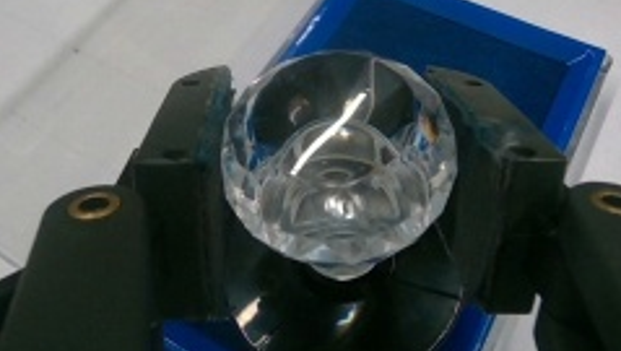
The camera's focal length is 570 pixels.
Looking at this photo, what's the depth of the surface at (326, 308), in m? Reply in plain English. Approximately 0.106 metres.
As seen in the photo, which lies farther from the camera: the surface at (185, 178) or the surface at (37, 123)? Reply in plain English. The farther one is the surface at (37, 123).
Verify: the surface at (419, 321) has smaller depth from the camera than the surface at (557, 193). True or false? false
What's the range from the camera to the surface at (466, 37), in m? Reply in plain English. Depth: 0.170 metres.
What's the depth of the surface at (118, 131) in this frame, in m? Reply in plain English. About 0.174 metres from the camera.
